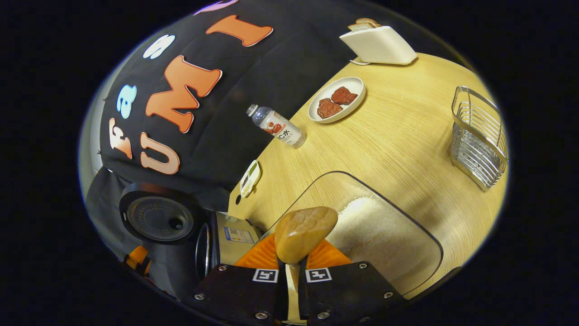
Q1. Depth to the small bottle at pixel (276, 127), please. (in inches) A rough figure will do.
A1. Its depth is about 14 in.

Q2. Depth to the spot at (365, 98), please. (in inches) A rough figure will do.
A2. Its depth is about 12 in.

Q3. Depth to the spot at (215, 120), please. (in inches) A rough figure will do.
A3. Its depth is about 22 in.

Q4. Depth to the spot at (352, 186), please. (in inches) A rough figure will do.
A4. Its depth is about 10 in.

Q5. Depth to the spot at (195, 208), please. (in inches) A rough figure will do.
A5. Its depth is about 11 in.

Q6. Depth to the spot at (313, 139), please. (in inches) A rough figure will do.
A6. Its depth is about 16 in.

